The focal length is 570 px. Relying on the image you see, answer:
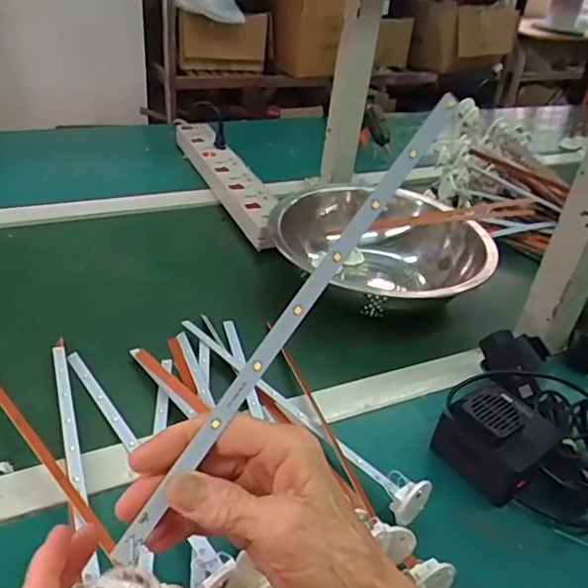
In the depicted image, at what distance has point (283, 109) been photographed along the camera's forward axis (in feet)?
7.39

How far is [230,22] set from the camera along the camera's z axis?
1.94 m

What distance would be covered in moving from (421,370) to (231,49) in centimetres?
179.0

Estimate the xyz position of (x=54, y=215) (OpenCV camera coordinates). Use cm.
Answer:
(-31.2, -10.3, 74.4)

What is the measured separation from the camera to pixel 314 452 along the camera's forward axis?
0.891ft

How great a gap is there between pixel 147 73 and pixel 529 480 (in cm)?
201.1

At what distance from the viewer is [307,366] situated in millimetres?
675

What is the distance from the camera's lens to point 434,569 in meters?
0.37

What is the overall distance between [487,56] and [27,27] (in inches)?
75.66

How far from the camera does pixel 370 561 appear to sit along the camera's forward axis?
255 millimetres

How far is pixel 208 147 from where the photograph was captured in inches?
37.22

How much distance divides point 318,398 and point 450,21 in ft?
7.75

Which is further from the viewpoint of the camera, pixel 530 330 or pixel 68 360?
pixel 530 330

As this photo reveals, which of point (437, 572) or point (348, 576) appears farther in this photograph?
point (437, 572)

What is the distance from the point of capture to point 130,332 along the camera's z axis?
588 mm

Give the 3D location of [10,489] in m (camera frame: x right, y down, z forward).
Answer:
(-0.212, 0.146, 0.425)

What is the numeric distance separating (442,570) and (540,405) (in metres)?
0.22

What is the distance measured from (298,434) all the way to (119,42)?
208.0 centimetres

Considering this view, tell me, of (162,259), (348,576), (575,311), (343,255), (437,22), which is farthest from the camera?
(437,22)

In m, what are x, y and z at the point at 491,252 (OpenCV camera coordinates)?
(0.234, -0.049, 0.673)

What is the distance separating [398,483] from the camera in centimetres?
43.6

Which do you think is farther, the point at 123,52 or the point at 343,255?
the point at 123,52

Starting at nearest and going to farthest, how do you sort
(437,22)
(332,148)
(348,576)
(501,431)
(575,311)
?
(348,576)
(501,431)
(575,311)
(332,148)
(437,22)
